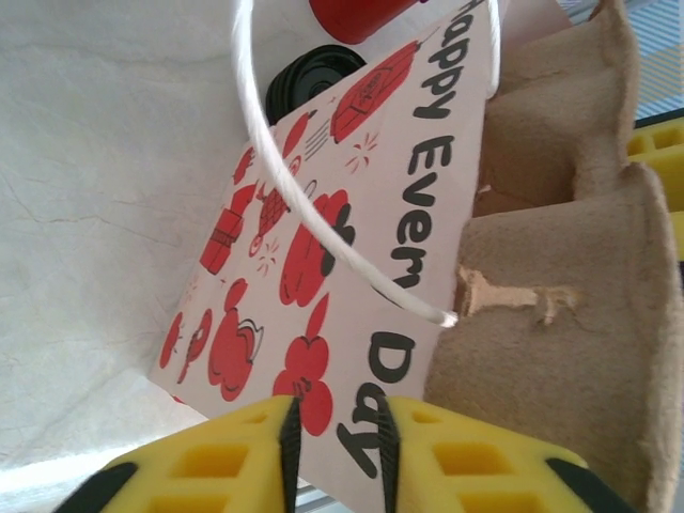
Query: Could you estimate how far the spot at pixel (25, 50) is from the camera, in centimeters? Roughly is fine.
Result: 27 centimeters
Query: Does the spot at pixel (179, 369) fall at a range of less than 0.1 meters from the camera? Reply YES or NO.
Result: NO
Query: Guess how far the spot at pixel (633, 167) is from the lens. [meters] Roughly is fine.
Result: 0.11 meters
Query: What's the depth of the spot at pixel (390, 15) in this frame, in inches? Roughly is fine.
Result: 16 inches
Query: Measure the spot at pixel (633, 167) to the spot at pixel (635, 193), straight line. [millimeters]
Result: 16 millimeters
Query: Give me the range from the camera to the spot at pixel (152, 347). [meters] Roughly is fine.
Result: 0.32 meters
